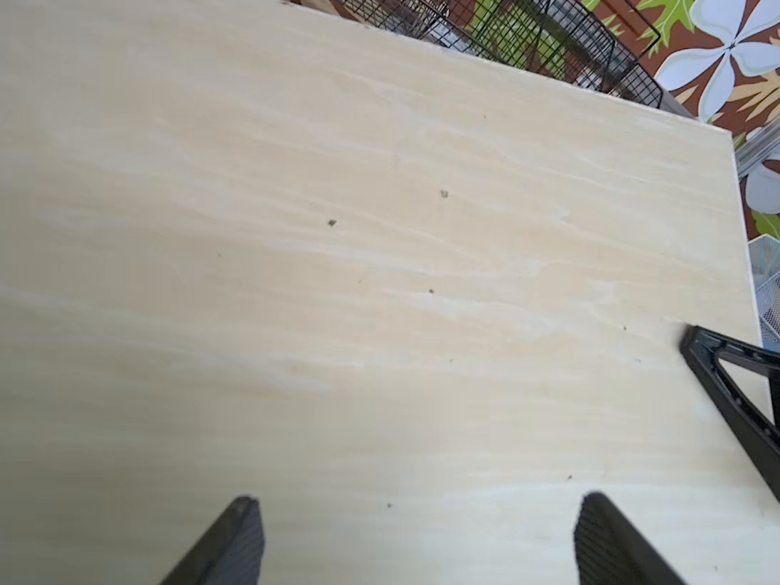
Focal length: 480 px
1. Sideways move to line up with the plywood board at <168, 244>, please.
0.098 m left
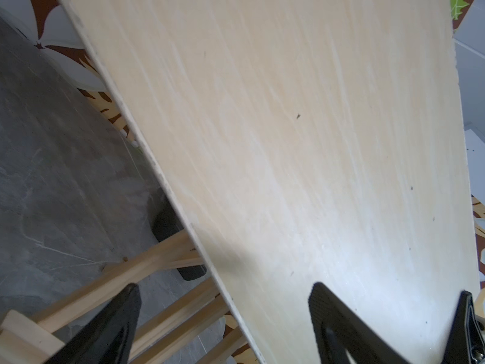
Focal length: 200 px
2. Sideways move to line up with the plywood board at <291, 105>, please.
0.043 m right
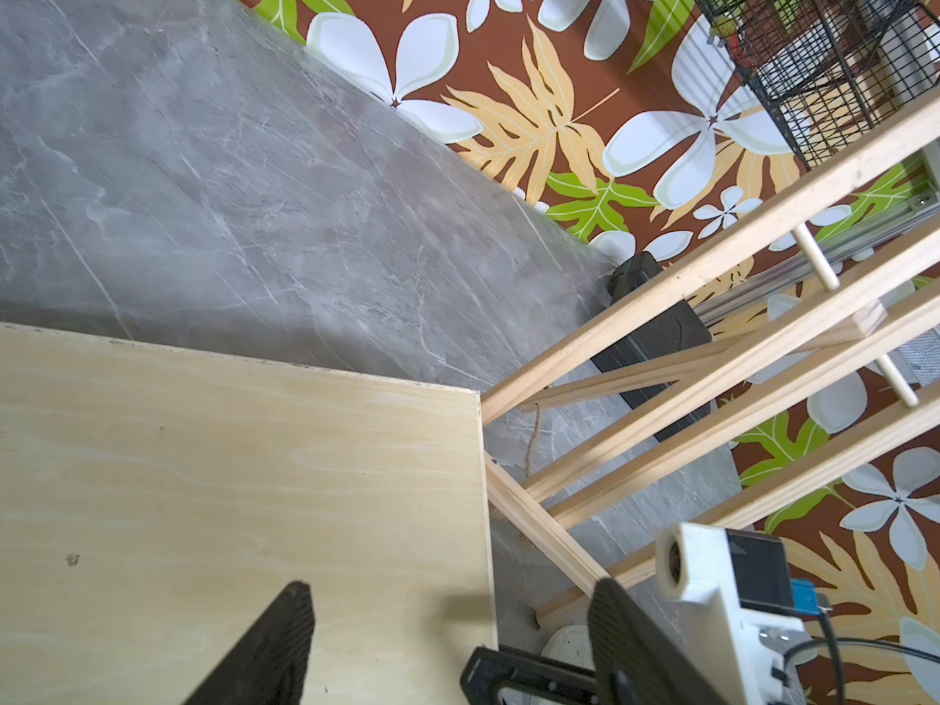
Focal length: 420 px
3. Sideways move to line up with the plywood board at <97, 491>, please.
0.136 m left
